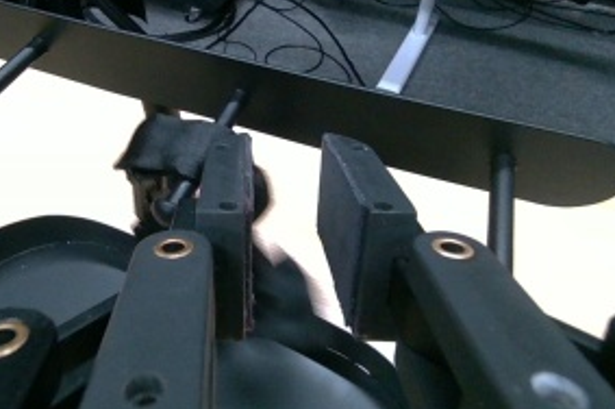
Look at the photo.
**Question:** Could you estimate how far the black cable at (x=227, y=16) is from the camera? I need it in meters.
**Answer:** 1.681 m

